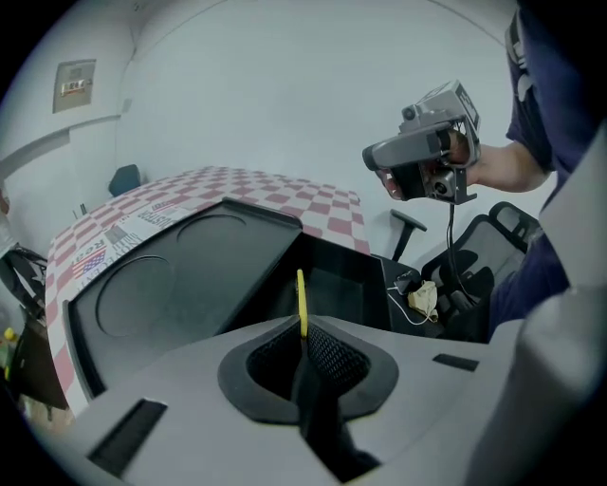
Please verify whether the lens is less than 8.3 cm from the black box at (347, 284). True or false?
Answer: False.
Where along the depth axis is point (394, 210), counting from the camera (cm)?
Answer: 67.5 cm.
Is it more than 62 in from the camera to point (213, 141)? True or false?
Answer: False.
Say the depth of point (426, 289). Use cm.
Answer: 51.2 cm.
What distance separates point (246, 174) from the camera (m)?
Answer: 0.698 m.
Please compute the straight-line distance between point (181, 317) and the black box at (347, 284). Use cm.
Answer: 19.7 cm.
